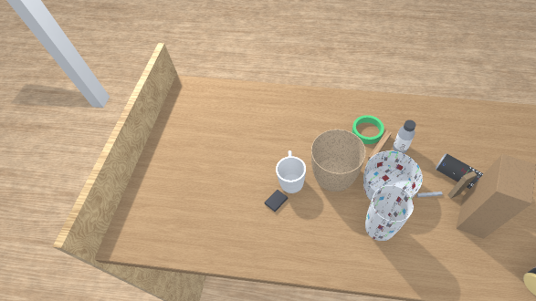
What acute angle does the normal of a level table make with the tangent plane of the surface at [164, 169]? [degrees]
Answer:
90°.
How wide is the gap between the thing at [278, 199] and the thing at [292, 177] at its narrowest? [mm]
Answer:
10 millimeters.
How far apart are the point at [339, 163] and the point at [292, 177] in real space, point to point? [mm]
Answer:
141 millimeters.
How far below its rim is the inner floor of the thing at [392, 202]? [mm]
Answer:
137 millimeters.
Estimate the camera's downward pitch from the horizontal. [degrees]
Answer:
54°.
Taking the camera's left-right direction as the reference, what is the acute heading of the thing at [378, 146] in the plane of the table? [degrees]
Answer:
53°.
